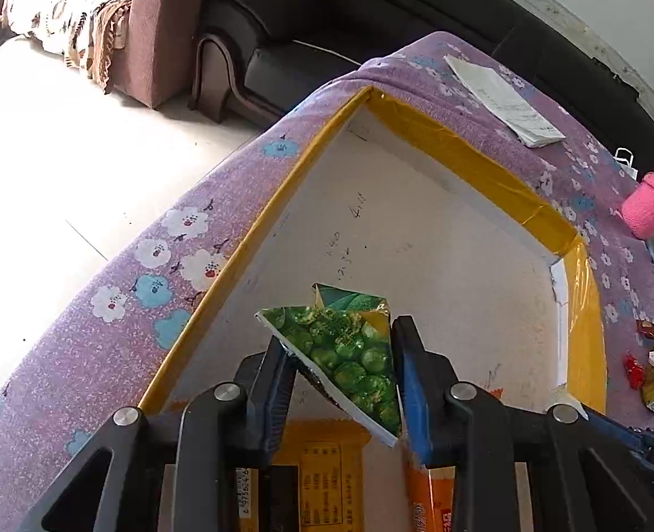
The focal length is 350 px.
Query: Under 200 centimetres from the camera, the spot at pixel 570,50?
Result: yes
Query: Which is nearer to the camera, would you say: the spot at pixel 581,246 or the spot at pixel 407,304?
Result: the spot at pixel 407,304
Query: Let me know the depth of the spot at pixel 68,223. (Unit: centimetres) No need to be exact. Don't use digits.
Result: eighty-eight centimetres
